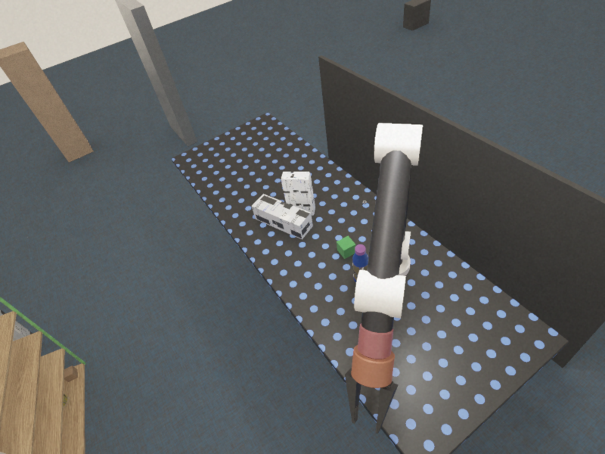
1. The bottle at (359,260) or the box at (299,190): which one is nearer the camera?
the bottle
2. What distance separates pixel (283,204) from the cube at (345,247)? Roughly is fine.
~1 ft
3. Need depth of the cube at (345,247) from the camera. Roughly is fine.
~4 ft
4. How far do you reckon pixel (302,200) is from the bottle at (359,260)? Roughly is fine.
~1 ft
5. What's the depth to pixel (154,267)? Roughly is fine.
~7 ft
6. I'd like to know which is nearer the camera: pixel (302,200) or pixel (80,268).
pixel (302,200)
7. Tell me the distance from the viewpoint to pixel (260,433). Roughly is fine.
~5 ft
